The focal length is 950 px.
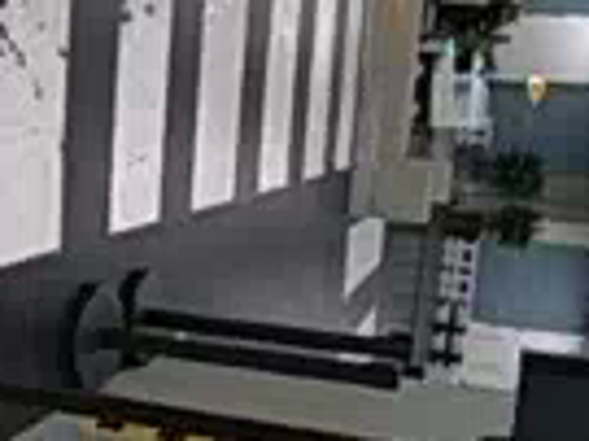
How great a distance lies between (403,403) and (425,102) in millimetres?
6789

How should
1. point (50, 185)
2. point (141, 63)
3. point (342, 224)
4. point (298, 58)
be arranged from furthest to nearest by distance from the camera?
1. point (342, 224)
2. point (298, 58)
3. point (141, 63)
4. point (50, 185)

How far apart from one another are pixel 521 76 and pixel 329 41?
6727 millimetres

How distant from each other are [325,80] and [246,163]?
1.607 m

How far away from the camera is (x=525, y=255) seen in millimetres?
12147

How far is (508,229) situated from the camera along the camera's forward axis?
1209.6cm

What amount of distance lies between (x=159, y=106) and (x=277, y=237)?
74.00 inches

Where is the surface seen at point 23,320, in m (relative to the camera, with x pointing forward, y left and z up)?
(2.300, 0.679, -0.251)

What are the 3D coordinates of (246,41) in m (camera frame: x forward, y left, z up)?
(3.911, 0.207, 0.731)

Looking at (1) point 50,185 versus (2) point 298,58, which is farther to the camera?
(2) point 298,58

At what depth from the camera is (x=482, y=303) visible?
1230.4 centimetres

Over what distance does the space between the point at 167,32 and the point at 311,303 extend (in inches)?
124.49

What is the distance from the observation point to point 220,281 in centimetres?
394.4

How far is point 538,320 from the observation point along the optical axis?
39.922ft

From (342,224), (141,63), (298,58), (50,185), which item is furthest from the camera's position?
(342,224)

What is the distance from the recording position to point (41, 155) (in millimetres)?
2312

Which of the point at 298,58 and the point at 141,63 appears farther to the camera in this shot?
the point at 298,58

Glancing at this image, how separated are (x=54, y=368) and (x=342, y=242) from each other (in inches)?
173.90

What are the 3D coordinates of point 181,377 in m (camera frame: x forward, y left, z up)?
(2.907, 0.357, -0.490)

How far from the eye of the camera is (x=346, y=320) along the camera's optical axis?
24.068 ft

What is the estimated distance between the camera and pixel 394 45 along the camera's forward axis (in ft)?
24.063

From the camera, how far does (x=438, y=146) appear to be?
31.306 ft
